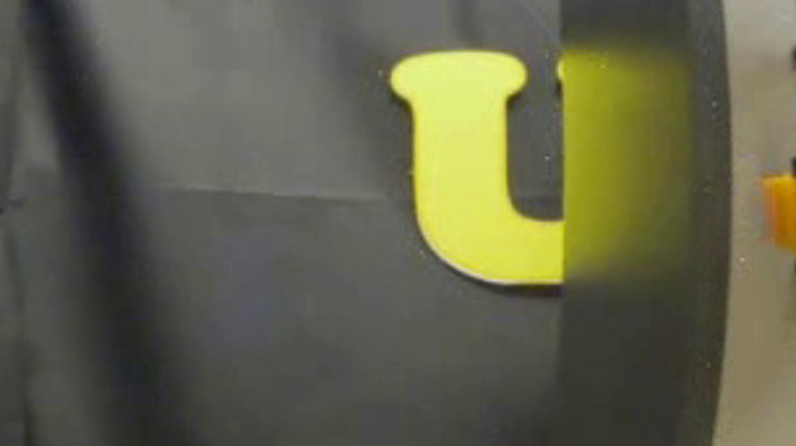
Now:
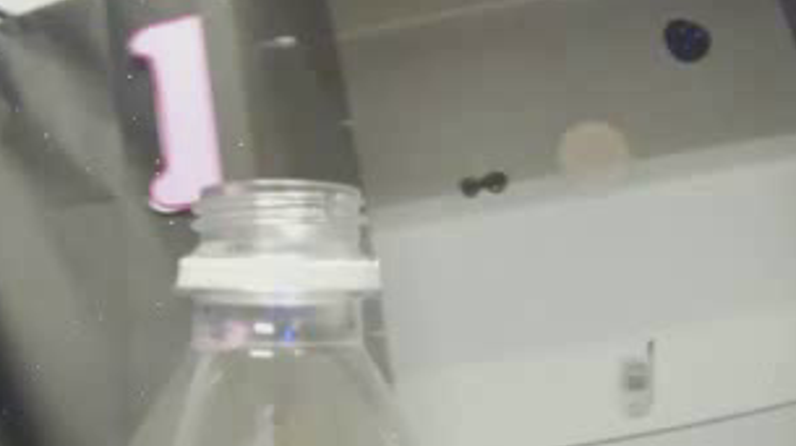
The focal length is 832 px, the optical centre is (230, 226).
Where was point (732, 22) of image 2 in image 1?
out of view
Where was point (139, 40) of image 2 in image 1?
out of view
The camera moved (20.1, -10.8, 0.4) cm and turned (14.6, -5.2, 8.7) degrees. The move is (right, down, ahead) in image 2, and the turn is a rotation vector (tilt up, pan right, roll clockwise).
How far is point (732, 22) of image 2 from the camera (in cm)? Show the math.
Same point in image 1: out of view, so can't triangulate
Depth ≈ 58.2 cm
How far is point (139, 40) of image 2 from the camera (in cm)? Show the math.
Same point in image 1: out of view, so can't triangulate
Depth ≈ 123.7 cm
